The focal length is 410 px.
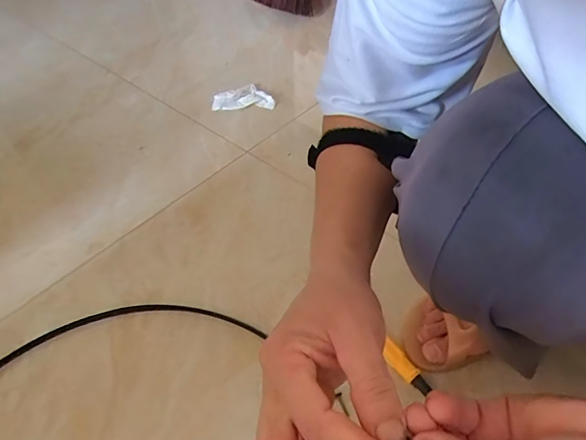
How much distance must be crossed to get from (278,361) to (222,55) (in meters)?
0.856

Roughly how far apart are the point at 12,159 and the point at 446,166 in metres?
0.767

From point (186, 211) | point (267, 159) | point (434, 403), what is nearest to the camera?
point (434, 403)

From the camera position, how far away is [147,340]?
499 millimetres

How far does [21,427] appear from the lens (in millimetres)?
433

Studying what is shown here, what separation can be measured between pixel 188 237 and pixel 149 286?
9.3cm

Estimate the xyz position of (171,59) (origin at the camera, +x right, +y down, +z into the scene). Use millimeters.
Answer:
(-274, -362, 935)

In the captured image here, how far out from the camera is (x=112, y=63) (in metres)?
0.889

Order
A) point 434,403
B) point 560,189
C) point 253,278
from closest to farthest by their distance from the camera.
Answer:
1. point 560,189
2. point 434,403
3. point 253,278

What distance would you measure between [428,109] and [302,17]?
0.811 meters

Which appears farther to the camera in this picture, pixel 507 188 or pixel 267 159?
pixel 267 159

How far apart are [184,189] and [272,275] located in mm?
225

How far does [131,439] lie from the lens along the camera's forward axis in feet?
1.396

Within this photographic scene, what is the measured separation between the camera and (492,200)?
0.176m

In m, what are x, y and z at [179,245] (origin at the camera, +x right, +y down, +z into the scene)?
(-0.162, 0.037, 0.591)

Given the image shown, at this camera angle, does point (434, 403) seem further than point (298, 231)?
No

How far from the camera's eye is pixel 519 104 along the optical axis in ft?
0.614

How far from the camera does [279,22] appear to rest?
101.7cm

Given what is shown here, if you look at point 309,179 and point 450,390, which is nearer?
point 450,390

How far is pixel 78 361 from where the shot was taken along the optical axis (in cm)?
48.3

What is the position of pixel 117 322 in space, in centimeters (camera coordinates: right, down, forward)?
(-21.8, 12.7, 51.4)

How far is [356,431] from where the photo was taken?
186mm

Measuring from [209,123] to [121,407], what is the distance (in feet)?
1.653
